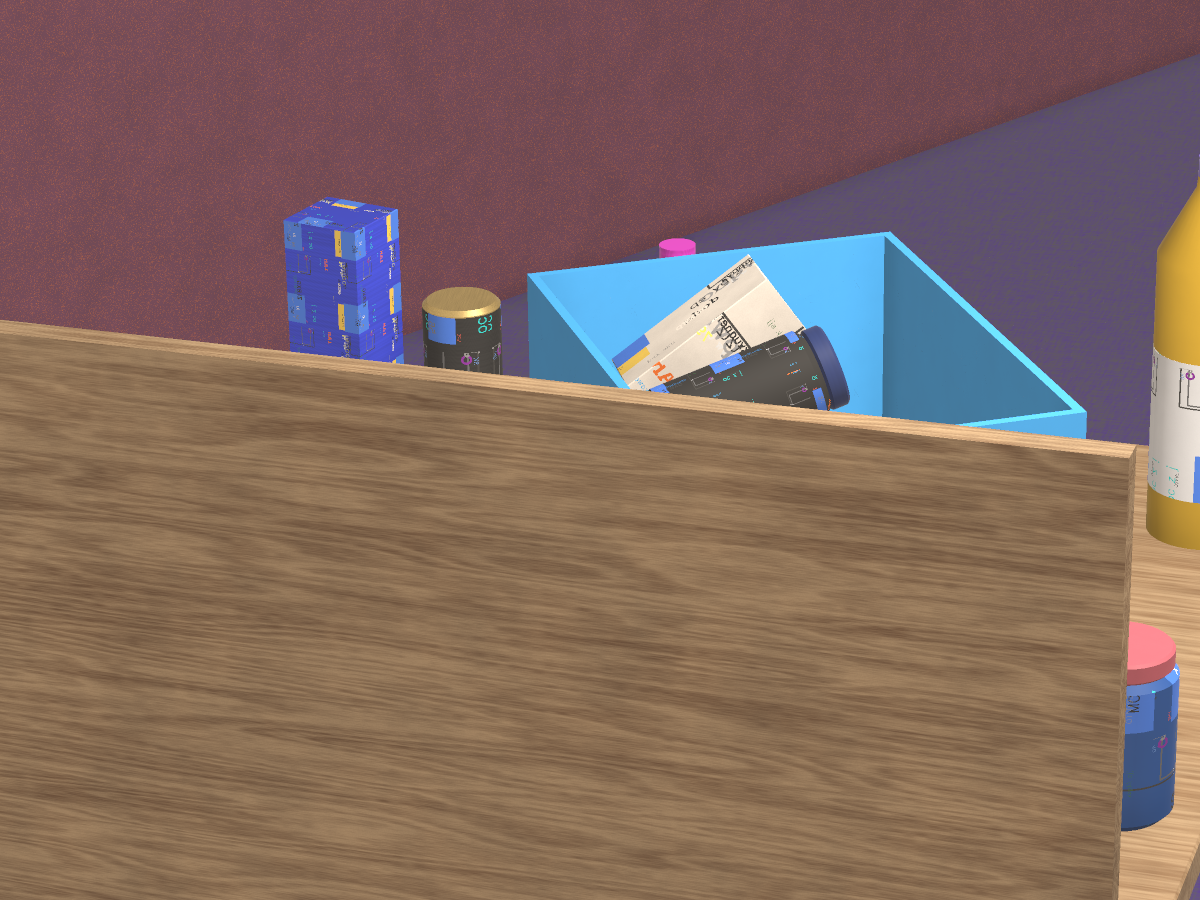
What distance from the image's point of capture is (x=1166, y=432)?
9.872 feet

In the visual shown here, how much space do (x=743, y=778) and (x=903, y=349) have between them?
0.851 metres

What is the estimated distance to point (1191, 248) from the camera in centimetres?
294.8

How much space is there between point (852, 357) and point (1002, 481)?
96.4cm

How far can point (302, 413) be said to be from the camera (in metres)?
2.267

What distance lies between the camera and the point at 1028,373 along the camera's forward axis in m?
2.798

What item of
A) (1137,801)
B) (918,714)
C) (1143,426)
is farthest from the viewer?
(1143,426)

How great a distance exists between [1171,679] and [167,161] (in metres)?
3.251

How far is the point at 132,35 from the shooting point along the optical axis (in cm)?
550.5

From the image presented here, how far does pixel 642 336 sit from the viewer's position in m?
2.927

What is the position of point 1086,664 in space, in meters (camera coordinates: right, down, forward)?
(0.273, 0.120, 2.163)

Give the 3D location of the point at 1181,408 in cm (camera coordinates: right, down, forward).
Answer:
(45.1, -3.2, 299.1)

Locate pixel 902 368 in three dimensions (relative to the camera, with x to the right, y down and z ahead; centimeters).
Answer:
(24.0, -6.5, 306.3)

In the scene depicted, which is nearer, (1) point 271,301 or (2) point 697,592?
(2) point 697,592

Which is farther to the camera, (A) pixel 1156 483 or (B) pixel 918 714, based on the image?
(A) pixel 1156 483

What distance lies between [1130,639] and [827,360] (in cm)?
34.9

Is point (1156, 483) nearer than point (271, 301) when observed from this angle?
Yes

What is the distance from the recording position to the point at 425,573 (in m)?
2.281

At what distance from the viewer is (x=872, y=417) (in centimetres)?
216.8

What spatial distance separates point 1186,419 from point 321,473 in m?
0.946

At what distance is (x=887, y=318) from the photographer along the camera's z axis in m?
3.083

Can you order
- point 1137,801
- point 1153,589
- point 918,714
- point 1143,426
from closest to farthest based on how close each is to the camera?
1. point 918,714
2. point 1137,801
3. point 1153,589
4. point 1143,426

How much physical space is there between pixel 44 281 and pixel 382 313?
2.376m
